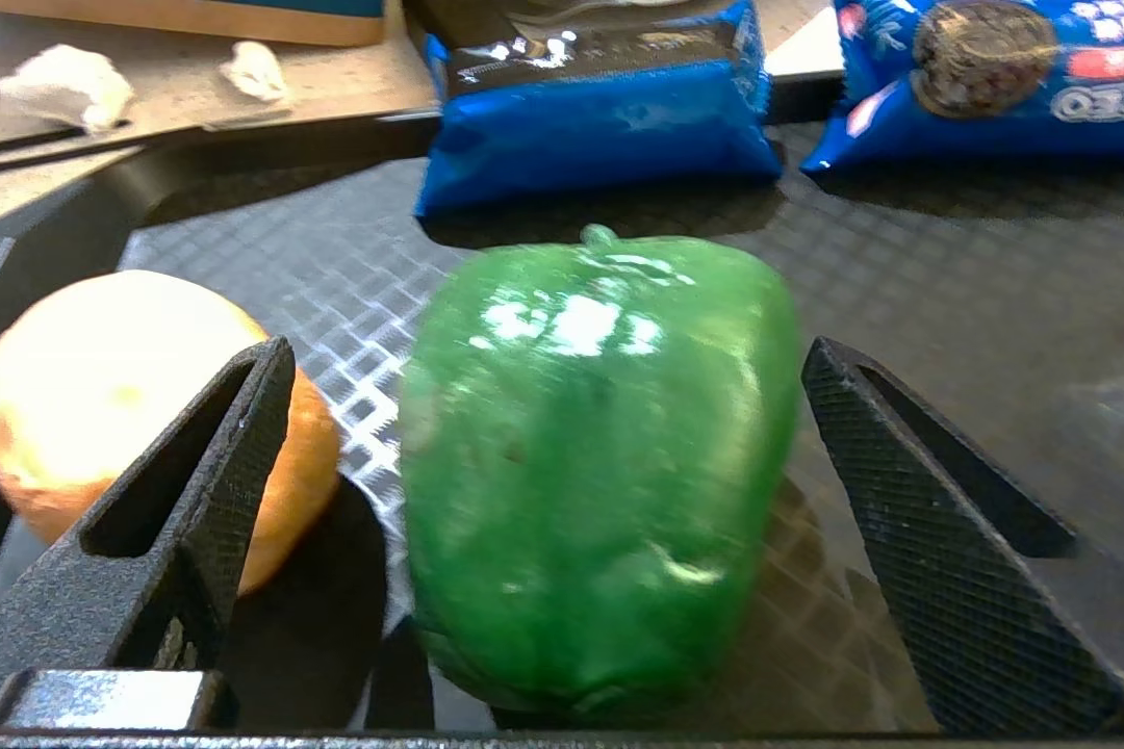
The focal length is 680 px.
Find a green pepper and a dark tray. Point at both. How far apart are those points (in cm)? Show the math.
Green pepper: at (603, 367), depth ≈ 10.6 cm
Dark tray: at (977, 272), depth ≈ 20.3 cm
Offset across the image ≈ 13.0 cm
Depth offset = 20.3 - 10.6 = 9.7 cm
Total distance = sqrt(offset across the image^2 + depth offset^2) = sqrt(13.0^2 + 9.7^2) = 16.2 cm
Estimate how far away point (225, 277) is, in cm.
23.8
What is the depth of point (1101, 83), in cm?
19.8
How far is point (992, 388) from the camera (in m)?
0.181
